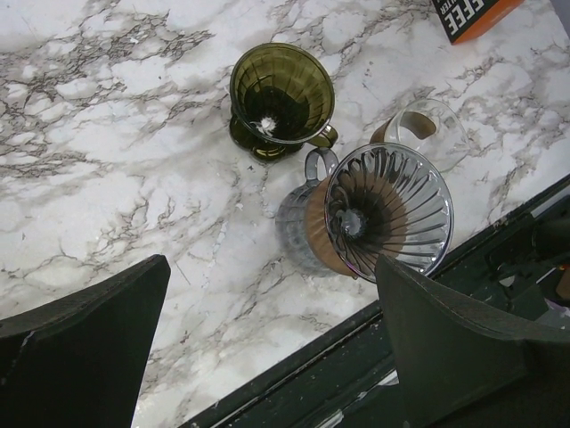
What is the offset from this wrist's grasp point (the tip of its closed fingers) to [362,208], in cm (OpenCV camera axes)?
(7.7, -2.8, 18.3)

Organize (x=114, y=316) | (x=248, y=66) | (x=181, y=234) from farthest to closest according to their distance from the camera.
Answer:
(x=181, y=234), (x=248, y=66), (x=114, y=316)

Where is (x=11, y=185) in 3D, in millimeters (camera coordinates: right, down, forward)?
(-277, -33, 346)

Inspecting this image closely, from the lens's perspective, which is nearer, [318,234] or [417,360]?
[417,360]

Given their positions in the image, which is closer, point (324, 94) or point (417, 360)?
point (417, 360)

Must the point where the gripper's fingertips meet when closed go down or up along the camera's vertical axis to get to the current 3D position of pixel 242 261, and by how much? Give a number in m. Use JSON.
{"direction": "down", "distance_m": 0.030}

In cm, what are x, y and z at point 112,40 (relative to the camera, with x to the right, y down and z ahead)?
(-19.8, -20.0, 38.9)

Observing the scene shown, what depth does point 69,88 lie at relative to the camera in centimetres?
37.1

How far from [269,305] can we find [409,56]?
390 mm

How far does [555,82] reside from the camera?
555 mm

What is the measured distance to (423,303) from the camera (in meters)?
0.099

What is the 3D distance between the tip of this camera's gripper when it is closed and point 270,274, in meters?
0.255

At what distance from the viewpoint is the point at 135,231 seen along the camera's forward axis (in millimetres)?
370

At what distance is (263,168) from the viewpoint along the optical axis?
0.414 meters

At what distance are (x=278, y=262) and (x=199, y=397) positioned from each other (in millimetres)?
164

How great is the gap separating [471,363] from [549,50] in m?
0.690

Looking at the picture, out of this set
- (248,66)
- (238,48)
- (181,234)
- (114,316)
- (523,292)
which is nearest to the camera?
(114,316)

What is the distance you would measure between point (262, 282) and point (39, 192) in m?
0.249

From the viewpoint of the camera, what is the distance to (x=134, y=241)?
368 mm

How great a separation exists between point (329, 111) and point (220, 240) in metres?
0.182

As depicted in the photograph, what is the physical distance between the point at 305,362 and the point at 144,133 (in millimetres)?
315

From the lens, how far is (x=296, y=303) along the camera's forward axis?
0.403 m

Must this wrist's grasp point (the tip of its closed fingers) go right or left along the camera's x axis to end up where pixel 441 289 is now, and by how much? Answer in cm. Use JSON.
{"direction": "right", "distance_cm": 5.2}

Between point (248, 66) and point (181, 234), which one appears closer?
point (248, 66)

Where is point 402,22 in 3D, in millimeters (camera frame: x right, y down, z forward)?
(163, -279, 493)

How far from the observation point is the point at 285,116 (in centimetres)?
41.8

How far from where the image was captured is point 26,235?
343 mm
